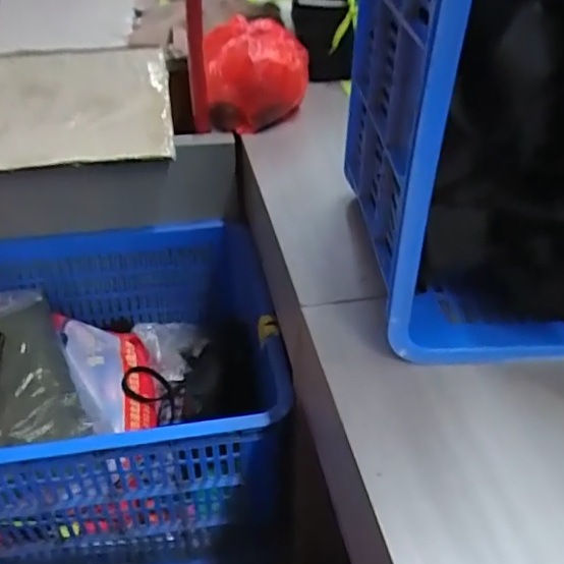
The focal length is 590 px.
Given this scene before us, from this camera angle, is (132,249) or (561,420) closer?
(561,420)

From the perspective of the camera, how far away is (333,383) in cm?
48.2

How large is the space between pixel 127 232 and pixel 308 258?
0.372 metres

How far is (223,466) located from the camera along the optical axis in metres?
0.708

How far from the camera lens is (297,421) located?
71.1 centimetres

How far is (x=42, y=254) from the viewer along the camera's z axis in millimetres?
900

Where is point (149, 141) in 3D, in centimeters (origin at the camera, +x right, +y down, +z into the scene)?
(-17.8, -18.9, 79.1)

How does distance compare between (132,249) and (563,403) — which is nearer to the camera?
(563,403)

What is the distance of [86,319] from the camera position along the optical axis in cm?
97.2

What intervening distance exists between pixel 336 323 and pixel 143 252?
47.9cm

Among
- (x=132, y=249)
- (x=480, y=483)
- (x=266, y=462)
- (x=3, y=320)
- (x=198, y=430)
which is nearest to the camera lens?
(x=480, y=483)

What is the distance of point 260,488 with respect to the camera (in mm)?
770

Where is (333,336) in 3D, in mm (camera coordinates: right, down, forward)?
(48, 51, 550)

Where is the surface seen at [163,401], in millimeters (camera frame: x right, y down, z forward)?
(-189, 190, 932)

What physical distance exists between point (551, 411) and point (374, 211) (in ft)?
0.794

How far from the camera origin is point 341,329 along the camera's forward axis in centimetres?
55.7

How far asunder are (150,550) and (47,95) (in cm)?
70.3

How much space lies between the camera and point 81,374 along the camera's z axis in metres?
0.875

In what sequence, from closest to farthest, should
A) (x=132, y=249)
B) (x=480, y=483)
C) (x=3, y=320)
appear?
(x=480, y=483) < (x=3, y=320) < (x=132, y=249)

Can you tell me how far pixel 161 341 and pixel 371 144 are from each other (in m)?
0.545

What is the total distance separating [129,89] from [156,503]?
61.4 centimetres

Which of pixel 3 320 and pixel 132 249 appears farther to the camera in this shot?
pixel 132 249

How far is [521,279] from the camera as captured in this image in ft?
1.680
